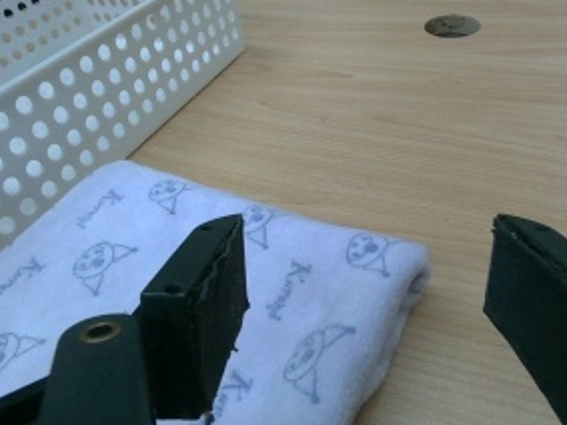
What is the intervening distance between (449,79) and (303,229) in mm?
200

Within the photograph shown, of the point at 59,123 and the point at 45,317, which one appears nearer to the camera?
the point at 45,317

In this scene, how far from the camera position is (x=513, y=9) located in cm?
38.4

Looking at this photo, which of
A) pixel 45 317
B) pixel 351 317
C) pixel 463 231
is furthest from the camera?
pixel 463 231

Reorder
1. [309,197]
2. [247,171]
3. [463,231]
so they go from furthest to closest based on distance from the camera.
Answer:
[247,171], [309,197], [463,231]

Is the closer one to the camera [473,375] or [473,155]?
[473,375]

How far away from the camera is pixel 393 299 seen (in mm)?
154

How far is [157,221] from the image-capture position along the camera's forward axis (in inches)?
8.69

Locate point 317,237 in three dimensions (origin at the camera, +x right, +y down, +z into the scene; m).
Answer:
(0.015, 0.011, 0.188)

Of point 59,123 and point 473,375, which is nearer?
point 473,375

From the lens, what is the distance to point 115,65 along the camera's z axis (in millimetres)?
281

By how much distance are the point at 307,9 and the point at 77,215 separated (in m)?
0.340

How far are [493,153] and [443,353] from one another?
13.7 centimetres

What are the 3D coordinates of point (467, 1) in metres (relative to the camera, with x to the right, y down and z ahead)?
(0.182, -0.209, 0.412)

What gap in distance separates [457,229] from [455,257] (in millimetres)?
19

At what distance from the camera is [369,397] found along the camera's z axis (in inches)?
6.45

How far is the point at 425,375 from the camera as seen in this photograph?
0.543ft

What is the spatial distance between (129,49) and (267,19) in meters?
0.209

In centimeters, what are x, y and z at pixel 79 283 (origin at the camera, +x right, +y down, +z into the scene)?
(-8.9, 3.1, 20.0)

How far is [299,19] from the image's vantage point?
1.449 ft

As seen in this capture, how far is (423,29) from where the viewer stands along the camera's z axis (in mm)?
382

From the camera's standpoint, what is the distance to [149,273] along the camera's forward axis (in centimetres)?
19.9

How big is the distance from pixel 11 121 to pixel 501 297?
0.799 ft
